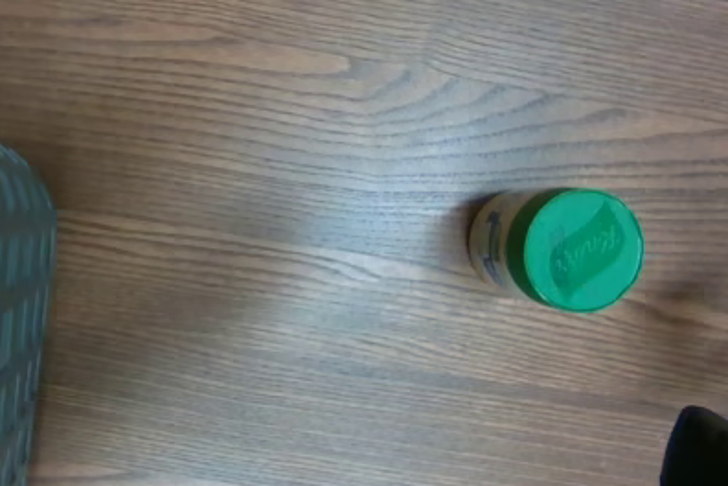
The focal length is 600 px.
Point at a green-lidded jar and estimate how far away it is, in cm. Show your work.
Pixel: (556, 240)
Edges: (556, 190), (556, 306)
Apparent size = 306 - 190 = 116 px
True size ≈ 6.0 cm
Distance = focal length * true size / apparent size = 600 * 6.0 / 116 = 31.0 cm
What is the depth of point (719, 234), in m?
0.40
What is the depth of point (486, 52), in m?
0.39
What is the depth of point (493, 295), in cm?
39.4
